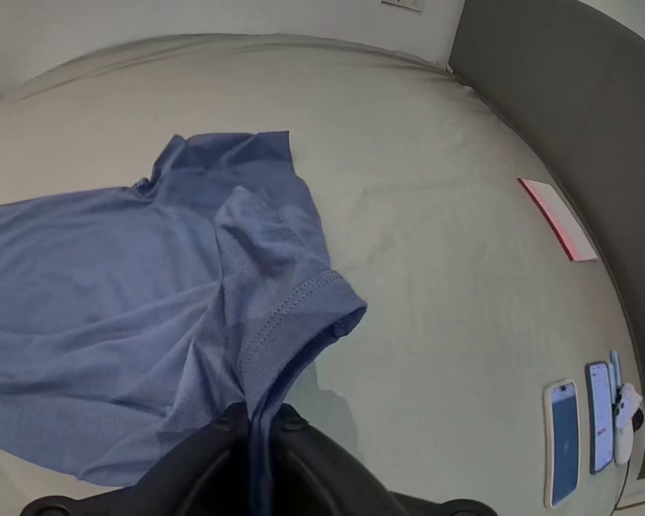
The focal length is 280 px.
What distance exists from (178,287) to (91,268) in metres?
0.111

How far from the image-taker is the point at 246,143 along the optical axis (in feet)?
1.156

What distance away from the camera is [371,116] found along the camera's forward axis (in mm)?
522

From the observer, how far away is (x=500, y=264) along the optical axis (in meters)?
0.359

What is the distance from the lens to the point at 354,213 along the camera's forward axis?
13.70 inches

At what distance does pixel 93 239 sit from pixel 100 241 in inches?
0.47

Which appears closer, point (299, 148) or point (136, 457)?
point (136, 457)

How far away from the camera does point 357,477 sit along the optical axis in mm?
58

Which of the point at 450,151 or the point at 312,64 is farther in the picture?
the point at 312,64

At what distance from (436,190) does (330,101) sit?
28.7 cm

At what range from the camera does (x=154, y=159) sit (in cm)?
35.2

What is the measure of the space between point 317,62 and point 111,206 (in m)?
0.687

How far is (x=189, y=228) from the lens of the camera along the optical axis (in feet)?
0.920

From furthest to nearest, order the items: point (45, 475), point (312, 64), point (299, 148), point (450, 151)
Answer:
point (312, 64)
point (450, 151)
point (299, 148)
point (45, 475)

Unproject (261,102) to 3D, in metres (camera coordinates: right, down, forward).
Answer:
(-0.104, -0.302, 0.490)

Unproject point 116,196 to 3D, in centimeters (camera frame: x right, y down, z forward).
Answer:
(-25.5, -8.6, 29.0)

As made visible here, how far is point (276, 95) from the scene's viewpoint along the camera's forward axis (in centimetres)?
51.9

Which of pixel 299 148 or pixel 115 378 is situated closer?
pixel 115 378

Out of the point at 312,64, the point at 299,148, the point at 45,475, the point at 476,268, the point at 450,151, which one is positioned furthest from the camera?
the point at 312,64

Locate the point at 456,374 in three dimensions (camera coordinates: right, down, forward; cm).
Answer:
(14.1, 11.2, 25.7)

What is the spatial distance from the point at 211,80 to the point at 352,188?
1.482 feet

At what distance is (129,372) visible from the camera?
185mm

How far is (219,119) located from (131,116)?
0.193m
